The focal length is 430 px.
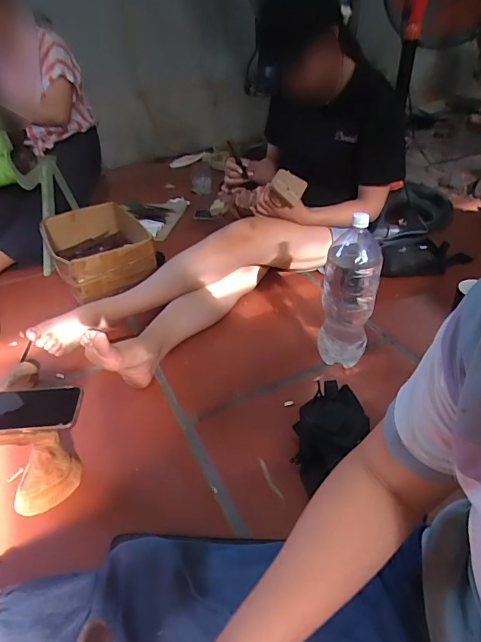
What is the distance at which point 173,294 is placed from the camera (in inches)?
39.72

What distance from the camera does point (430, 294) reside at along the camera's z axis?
1.16 metres

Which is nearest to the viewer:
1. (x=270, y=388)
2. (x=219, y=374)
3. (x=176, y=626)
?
(x=176, y=626)

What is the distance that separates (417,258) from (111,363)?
0.86 meters

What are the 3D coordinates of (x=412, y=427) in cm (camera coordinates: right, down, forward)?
(12.4, 7.7, 30.9)

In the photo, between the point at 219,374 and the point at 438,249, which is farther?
the point at 438,249

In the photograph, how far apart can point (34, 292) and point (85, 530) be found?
734mm

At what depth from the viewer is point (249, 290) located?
3.746 ft

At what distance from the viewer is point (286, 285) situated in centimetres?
119.2

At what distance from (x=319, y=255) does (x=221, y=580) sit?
2.784 ft

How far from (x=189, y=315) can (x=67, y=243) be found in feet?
1.73

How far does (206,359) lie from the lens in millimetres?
982

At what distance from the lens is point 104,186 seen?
1669 millimetres

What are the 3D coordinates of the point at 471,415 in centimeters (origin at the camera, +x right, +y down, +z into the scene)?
(13.5, 5.5, 25.0)

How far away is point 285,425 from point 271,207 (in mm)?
516

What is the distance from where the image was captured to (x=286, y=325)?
3.461 feet

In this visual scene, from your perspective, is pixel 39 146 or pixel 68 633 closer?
pixel 68 633

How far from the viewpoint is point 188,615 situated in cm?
43.7

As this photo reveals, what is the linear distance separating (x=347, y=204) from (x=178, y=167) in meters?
1.09

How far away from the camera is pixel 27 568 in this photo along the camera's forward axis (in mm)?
639

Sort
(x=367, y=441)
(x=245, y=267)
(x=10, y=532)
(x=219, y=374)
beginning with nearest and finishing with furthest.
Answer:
(x=367, y=441) → (x=10, y=532) → (x=219, y=374) → (x=245, y=267)

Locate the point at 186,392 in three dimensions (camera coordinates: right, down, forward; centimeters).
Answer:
(-12.0, 15.9, 94.7)

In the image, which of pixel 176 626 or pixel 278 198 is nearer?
pixel 176 626
